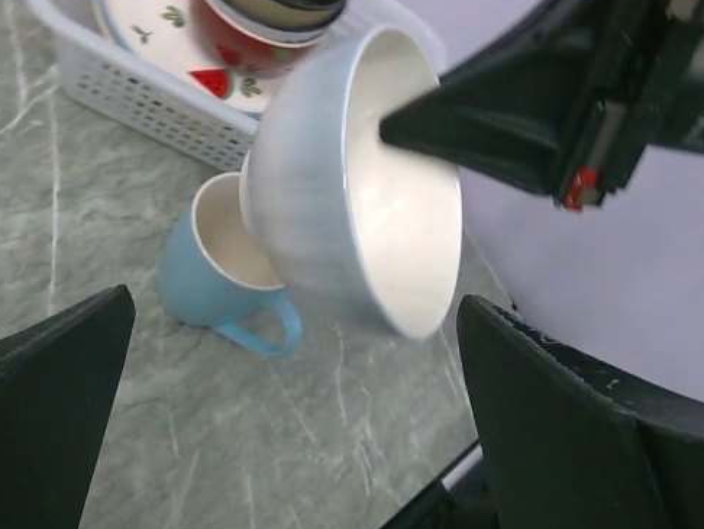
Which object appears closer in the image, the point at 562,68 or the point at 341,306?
the point at 341,306

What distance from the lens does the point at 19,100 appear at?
1.330 feet

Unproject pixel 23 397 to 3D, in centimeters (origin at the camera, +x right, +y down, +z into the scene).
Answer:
(-5.6, 2.3, 9.4)

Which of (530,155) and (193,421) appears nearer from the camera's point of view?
(530,155)

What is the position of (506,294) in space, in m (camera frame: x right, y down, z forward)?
(0.174, 0.034, 0.656)

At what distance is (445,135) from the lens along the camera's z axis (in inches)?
9.92

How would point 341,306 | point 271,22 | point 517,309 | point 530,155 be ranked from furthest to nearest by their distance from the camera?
point 517,309, point 271,22, point 530,155, point 341,306

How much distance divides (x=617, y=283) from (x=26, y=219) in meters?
0.564

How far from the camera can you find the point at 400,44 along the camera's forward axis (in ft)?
0.724

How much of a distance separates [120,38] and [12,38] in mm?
104

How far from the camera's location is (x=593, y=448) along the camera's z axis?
80mm

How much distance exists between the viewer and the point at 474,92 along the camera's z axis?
23.6cm

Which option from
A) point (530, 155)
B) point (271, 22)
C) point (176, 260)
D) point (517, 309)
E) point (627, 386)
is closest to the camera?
point (627, 386)

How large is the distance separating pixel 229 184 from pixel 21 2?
0.265m

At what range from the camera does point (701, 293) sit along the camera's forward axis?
1.872ft

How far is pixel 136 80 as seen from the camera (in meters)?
0.375

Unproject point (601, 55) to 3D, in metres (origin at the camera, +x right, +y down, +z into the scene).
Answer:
(0.089, -0.074, 0.203)

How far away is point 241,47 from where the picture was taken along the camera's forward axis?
0.406m

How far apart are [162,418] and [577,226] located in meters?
0.471

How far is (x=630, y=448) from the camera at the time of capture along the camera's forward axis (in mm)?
70

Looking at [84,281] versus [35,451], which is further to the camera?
[84,281]

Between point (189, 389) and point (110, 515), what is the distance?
0.300 ft

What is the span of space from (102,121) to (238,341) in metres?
0.214
